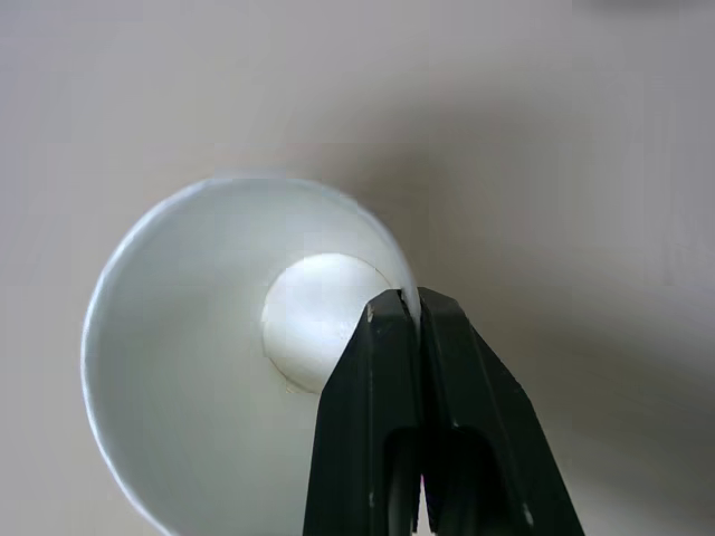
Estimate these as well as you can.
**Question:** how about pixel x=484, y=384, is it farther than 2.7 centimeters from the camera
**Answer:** yes

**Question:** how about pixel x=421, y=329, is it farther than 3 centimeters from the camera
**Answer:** yes

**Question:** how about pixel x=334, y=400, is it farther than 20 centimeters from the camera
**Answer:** no

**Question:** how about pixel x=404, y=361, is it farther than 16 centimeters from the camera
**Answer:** no

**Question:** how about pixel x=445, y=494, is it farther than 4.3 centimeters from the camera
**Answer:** yes

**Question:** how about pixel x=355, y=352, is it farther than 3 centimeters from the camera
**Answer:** yes

